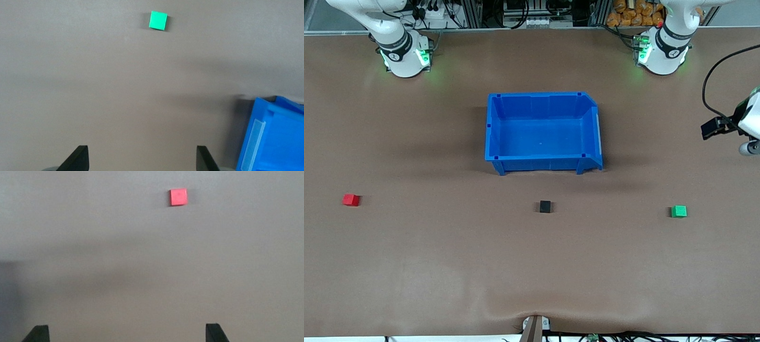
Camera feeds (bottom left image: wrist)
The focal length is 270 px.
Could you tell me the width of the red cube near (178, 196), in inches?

1.7

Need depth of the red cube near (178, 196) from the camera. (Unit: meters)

0.594

